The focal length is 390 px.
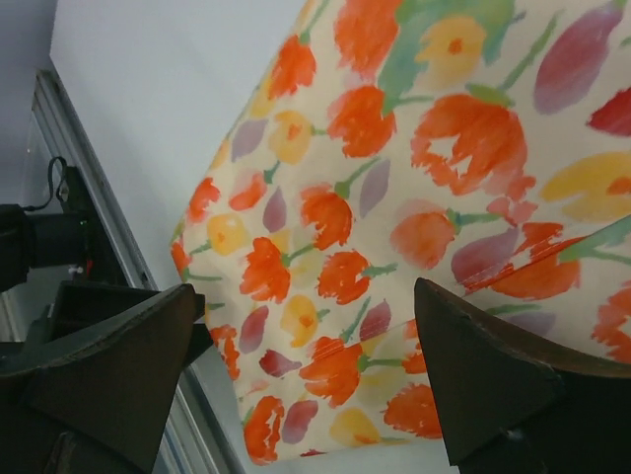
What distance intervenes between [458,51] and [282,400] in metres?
0.21

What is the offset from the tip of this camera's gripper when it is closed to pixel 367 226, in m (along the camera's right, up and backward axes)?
(0.031, 0.026, -0.050)

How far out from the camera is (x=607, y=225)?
13.3cm

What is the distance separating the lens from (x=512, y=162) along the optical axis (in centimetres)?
15.1

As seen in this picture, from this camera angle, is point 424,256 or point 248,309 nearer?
point 424,256

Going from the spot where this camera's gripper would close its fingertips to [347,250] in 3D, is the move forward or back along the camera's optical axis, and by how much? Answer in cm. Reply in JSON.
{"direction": "forward", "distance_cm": 6.1}

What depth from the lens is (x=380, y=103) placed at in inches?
7.10

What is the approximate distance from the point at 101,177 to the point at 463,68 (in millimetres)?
437

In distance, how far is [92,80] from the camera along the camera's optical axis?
452mm

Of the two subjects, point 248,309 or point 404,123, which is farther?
point 248,309

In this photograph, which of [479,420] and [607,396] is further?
[479,420]

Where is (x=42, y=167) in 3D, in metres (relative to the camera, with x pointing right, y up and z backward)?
(-0.440, 0.116, -0.618)

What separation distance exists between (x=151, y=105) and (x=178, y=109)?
0.05 meters

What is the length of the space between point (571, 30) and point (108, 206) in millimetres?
450

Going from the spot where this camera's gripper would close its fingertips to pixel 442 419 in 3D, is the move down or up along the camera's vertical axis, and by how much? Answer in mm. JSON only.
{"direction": "down", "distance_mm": 35}

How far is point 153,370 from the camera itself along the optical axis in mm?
109

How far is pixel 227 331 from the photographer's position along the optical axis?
0.900 feet

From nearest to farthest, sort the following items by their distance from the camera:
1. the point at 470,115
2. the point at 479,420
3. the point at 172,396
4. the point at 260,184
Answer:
1. the point at 479,420
2. the point at 172,396
3. the point at 470,115
4. the point at 260,184

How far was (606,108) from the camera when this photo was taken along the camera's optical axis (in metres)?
0.13

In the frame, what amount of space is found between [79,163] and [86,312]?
0.32 m

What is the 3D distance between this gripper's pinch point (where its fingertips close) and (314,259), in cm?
7.6

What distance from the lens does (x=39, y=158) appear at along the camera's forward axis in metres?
0.62

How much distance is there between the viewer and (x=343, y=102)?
0.19m

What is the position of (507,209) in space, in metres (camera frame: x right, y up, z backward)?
(0.076, 0.012, -0.155)

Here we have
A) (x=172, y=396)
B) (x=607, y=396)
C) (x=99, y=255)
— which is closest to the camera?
(x=607, y=396)

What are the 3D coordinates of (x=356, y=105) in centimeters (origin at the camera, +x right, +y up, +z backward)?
(1.9, 6.5, -18.9)

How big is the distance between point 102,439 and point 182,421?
12.90 inches
